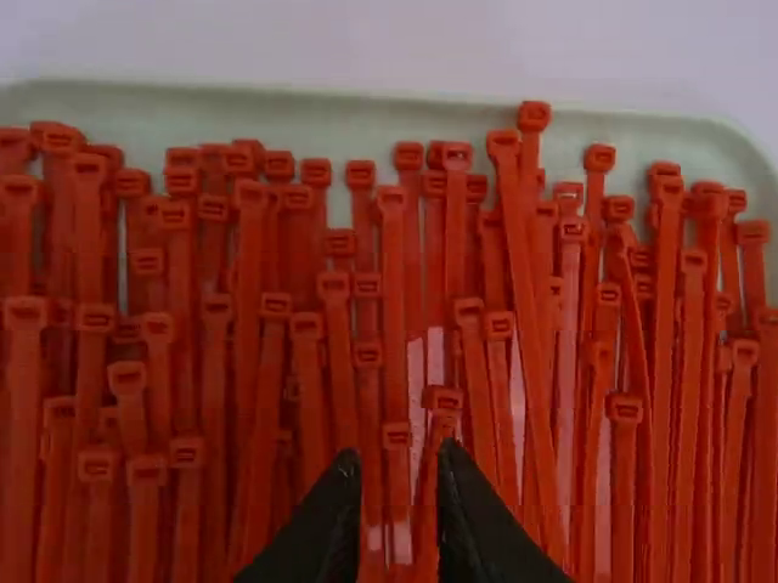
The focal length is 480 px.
[request] How far do the arm's fingertips sit from the shallow white plastic dish at pixel <141, 118>?
(A) 3 centimetres (B) 1 centimetre (C) 13 centimetres (D) 6 centimetres
[reply] C
